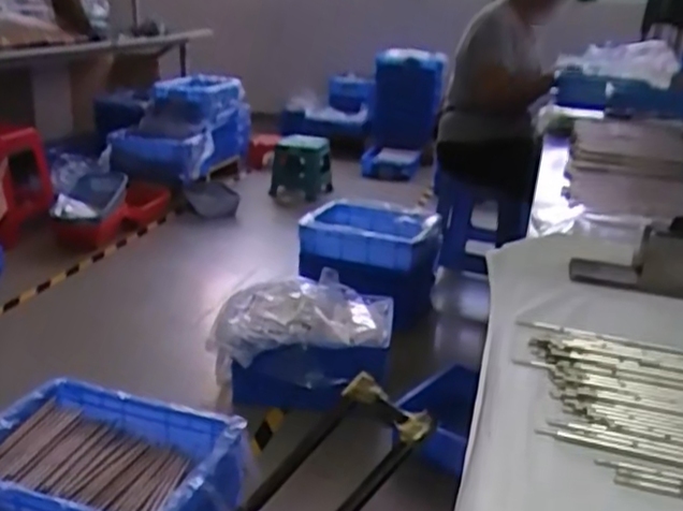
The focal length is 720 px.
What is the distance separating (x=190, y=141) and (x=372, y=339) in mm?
1382

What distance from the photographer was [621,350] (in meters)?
0.630

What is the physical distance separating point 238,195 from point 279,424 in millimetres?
1327

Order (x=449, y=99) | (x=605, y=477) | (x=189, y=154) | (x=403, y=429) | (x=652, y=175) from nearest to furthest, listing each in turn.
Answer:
(x=605, y=477)
(x=403, y=429)
(x=652, y=175)
(x=449, y=99)
(x=189, y=154)

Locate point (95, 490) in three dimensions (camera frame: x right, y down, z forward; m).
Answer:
(-0.399, 0.379, 1.166)

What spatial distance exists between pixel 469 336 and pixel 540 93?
0.827m

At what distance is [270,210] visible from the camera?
294.2cm

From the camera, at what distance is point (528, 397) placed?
0.586 m

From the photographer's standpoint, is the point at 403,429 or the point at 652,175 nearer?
the point at 403,429

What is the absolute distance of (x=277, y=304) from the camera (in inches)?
70.74

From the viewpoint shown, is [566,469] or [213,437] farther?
[213,437]

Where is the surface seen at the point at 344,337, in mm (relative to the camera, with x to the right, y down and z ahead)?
(7, 200, 1755)

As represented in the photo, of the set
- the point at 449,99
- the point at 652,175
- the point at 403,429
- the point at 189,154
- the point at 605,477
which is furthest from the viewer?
the point at 189,154

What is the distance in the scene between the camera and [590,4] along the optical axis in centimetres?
186.3

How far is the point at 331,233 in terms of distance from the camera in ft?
6.879

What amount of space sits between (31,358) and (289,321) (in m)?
0.788

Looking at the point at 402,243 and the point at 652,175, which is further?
the point at 402,243

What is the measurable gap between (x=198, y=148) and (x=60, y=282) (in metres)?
0.846

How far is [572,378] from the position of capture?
60.3 cm

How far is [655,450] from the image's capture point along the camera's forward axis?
0.526 meters

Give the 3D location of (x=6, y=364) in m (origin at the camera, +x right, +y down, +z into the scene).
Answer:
(-0.904, 0.295, 1.949)

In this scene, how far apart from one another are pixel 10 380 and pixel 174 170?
1.154 m

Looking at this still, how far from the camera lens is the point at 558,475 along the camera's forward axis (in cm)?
49.9
